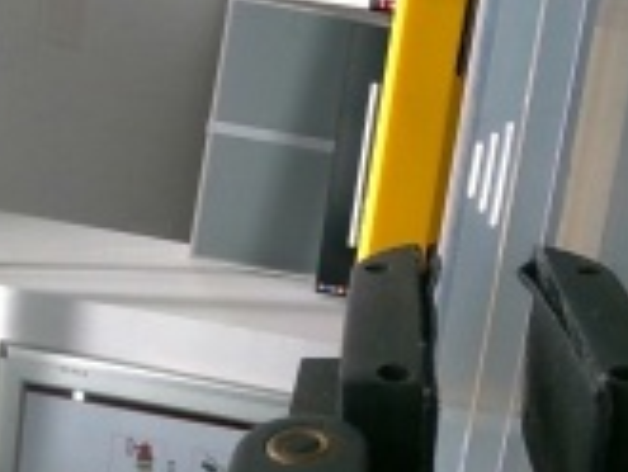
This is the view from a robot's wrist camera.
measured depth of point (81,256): 203.3 cm
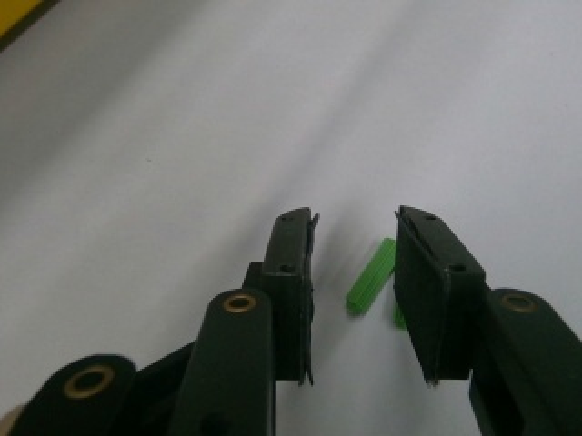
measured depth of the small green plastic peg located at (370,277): 12.2 cm
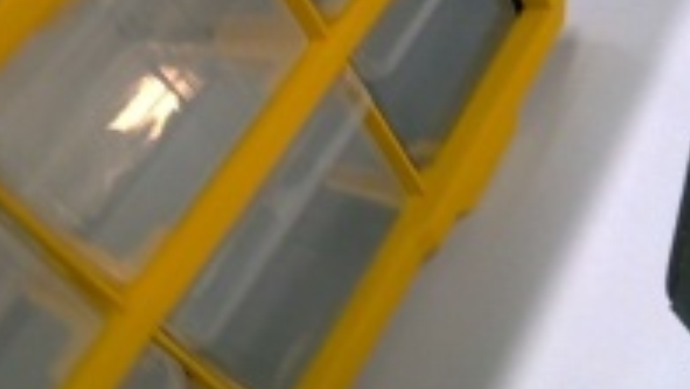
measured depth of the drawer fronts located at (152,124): 23.3 cm
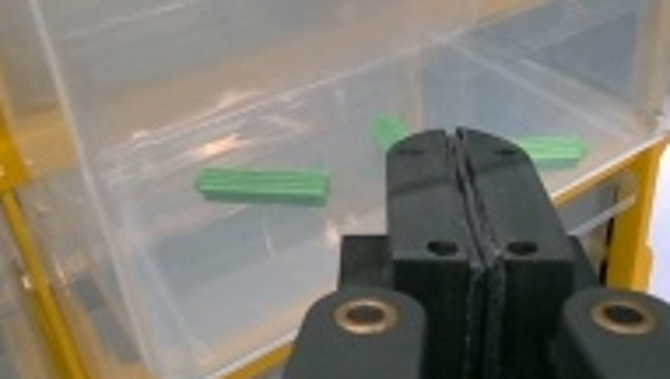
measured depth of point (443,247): 8.6 cm
